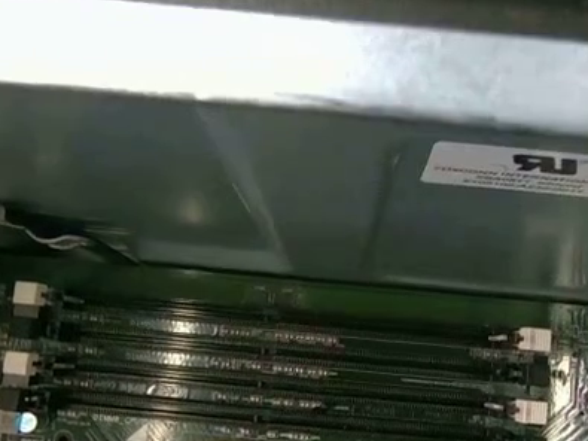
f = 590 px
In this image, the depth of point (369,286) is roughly 7.2 inches.
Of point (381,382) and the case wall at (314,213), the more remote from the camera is point (381,382).
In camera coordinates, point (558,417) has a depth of 6.8 inches.
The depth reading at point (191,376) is 7.2 inches.
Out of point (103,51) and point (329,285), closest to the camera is point (103,51).
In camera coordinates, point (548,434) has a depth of 6.7 inches.
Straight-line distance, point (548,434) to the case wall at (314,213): 4.5 inches.
